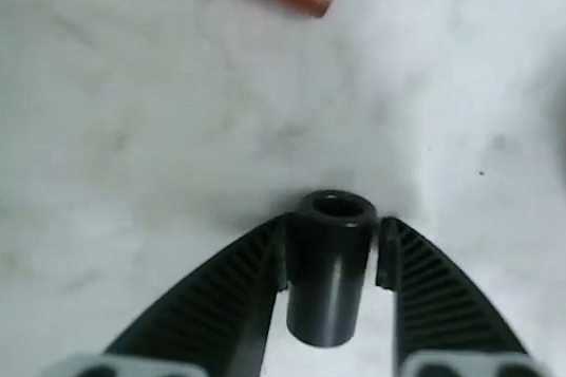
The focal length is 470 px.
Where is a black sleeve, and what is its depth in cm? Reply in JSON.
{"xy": [326, 290], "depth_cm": 12.1}
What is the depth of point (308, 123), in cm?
12.5
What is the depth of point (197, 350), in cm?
8.5
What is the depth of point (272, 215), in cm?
13.5
